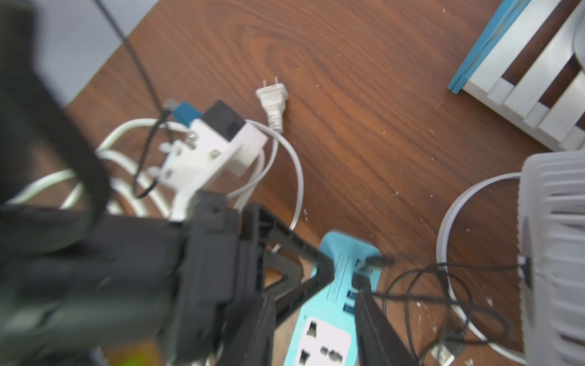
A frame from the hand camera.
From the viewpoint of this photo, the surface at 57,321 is 0.080 metres away.
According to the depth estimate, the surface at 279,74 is 0.230 metres from the camera.
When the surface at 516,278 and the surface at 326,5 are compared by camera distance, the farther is the surface at 326,5.
